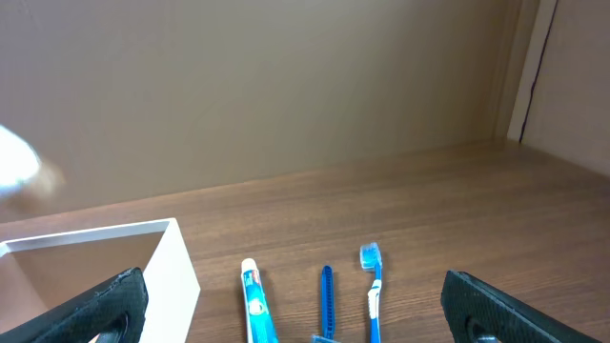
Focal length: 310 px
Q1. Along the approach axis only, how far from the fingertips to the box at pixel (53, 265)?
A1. 183 millimetres

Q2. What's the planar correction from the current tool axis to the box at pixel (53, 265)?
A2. left 268 millimetres; down 158 millimetres

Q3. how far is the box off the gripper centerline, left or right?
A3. left 268 millimetres

